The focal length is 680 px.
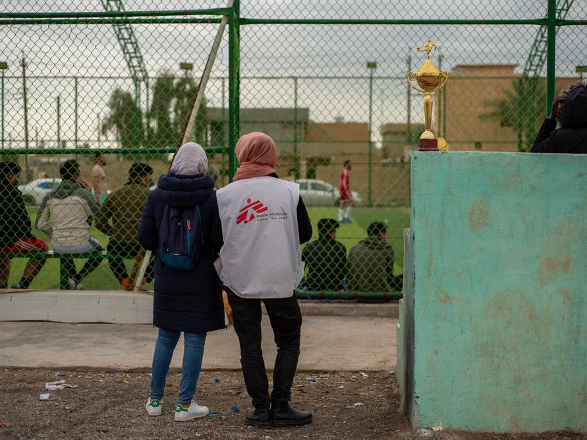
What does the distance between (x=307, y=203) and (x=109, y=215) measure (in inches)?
611

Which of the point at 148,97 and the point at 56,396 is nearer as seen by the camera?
the point at 56,396

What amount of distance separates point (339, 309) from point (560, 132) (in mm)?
3284

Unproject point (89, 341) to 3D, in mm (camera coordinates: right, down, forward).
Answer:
(-1678, 1002, 5585)

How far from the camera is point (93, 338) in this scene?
5.69 m

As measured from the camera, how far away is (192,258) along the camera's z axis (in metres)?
3.83

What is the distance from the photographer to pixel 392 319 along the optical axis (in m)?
6.47

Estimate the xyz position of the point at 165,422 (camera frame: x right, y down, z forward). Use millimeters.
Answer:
(-740, 1173, 3928)

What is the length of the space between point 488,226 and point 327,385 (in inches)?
70.0

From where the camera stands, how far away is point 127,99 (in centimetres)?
1765

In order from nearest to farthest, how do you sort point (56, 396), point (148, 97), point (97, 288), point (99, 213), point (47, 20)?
point (56, 396), point (47, 20), point (99, 213), point (97, 288), point (148, 97)

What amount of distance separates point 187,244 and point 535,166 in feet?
6.27

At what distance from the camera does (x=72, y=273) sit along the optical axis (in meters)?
7.28

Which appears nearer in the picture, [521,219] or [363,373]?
[521,219]

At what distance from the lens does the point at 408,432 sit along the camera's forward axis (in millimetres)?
3634

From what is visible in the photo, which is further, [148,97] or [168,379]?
[148,97]

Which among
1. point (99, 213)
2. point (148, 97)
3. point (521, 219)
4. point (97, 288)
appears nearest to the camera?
point (521, 219)

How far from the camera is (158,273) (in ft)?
12.9

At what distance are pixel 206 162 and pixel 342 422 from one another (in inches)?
67.7

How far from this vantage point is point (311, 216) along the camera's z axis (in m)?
20.5

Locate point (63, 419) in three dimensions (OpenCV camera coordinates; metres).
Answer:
(-1.34, 1.16, 3.94)

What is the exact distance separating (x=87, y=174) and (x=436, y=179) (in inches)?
758

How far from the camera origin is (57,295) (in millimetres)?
6149
